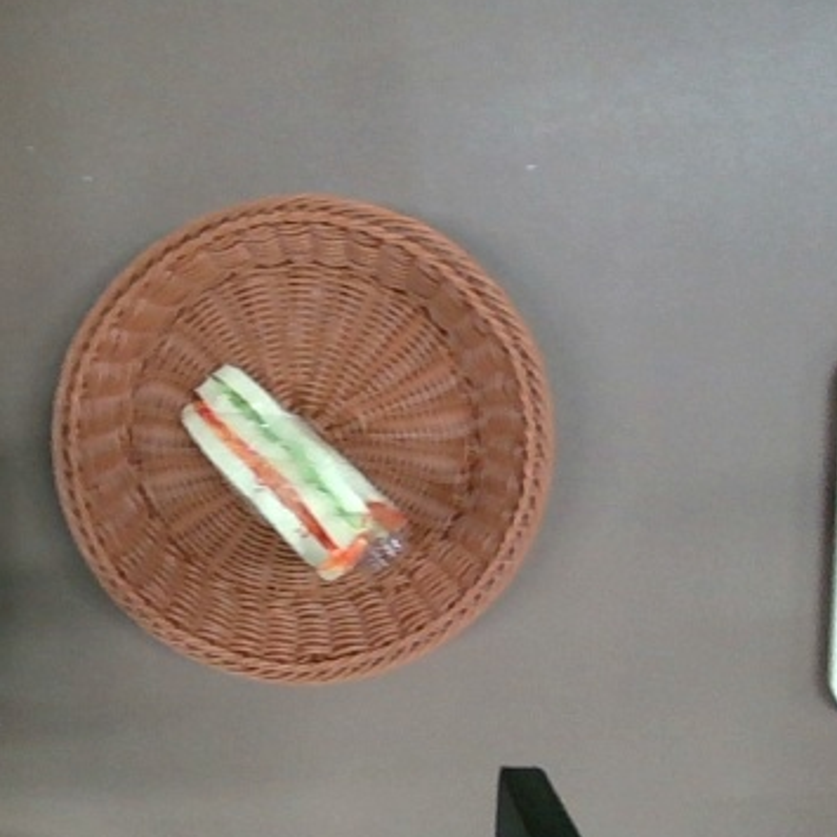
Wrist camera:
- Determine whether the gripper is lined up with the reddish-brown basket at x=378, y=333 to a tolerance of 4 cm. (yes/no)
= No.
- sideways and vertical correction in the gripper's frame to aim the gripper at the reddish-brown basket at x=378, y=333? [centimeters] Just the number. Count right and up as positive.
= 6.0, 7.9
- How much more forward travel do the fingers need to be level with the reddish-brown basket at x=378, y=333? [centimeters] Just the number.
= 41.4
